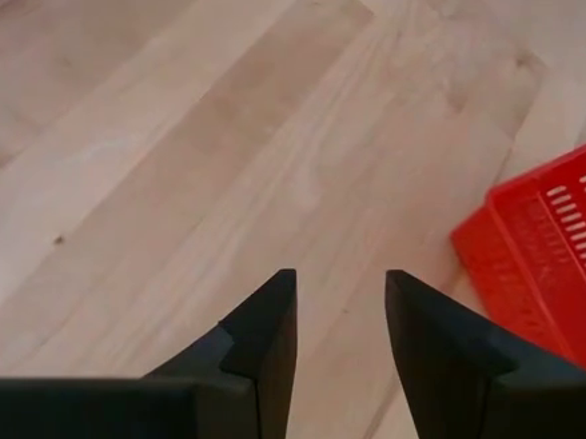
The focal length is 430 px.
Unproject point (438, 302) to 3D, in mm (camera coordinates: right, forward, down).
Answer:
(29, 84, 16)

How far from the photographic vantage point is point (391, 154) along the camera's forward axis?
0.285 meters

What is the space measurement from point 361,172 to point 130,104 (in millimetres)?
143

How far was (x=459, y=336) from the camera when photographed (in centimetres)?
6.9

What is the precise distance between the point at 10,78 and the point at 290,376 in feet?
0.757

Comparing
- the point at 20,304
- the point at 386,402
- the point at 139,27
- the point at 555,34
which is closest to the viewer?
the point at 20,304

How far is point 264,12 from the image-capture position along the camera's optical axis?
287 millimetres

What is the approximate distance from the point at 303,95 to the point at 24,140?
0.160 m

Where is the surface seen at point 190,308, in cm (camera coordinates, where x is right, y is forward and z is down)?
(-5.3, 22.4, 4.6)

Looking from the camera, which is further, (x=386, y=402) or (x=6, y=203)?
(x=386, y=402)

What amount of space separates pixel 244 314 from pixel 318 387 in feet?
0.551

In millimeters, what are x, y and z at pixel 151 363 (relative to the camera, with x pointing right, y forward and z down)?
(-69, 212, 70)

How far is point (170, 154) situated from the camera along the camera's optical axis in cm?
24.3

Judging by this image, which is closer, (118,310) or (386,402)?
(118,310)

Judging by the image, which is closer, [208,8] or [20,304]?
[20,304]

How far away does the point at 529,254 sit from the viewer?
0.294 m

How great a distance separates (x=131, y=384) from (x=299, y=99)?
25.7 centimetres

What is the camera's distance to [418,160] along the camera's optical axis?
0.289 metres

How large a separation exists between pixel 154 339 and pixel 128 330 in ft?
0.043

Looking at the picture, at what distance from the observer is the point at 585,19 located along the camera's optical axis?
383 millimetres

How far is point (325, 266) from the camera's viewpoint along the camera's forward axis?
25.0cm

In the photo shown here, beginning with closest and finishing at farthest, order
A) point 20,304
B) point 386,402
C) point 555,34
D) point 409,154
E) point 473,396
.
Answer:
point 473,396 < point 20,304 < point 386,402 < point 409,154 < point 555,34

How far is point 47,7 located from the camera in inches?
9.69
